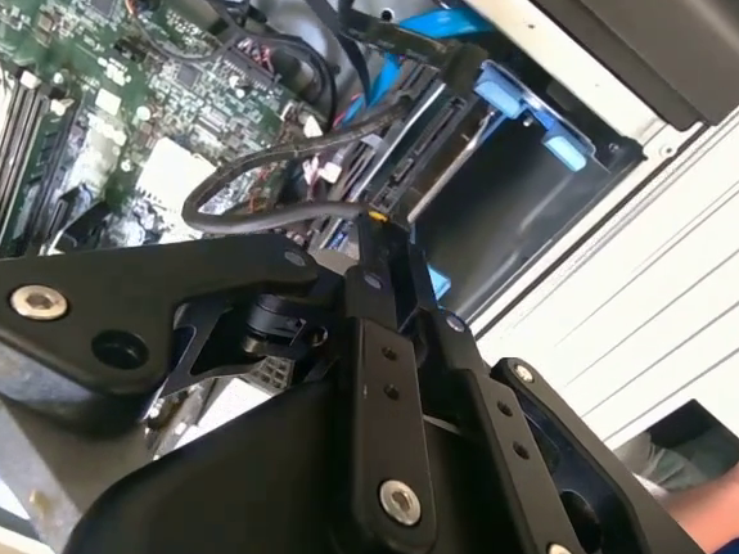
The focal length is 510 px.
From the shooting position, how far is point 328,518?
0.07 meters

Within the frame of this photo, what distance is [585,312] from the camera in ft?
1.29

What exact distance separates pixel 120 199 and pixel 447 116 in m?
0.27

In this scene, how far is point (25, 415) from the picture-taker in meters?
0.07

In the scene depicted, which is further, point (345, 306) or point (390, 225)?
point (390, 225)

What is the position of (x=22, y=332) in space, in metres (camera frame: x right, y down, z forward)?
(-0.043, 0.007, 0.063)

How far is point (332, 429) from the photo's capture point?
3.21 inches

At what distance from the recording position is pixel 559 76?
0.506ft

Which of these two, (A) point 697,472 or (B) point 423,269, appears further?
(A) point 697,472

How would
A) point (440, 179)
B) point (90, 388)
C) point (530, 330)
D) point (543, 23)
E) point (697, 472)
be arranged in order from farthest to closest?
point (697, 472)
point (530, 330)
point (440, 179)
point (543, 23)
point (90, 388)

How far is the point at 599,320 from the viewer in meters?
0.40

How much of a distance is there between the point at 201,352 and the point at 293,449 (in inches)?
1.41

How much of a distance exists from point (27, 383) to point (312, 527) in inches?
1.60

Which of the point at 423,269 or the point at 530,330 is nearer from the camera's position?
the point at 423,269

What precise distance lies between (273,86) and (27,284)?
0.868ft

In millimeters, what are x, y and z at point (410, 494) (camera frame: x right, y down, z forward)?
(6, 29, 68)

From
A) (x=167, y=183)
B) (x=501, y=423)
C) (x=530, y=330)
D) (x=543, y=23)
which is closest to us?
(x=501, y=423)

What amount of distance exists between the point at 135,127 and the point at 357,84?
5.81 inches

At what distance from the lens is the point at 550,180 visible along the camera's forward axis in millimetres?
223

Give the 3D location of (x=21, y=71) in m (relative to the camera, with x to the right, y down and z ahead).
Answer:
(-0.210, -0.124, 0.301)

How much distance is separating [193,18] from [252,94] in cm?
5.3

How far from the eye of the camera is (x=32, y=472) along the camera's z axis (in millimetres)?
63

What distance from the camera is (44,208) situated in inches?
13.80
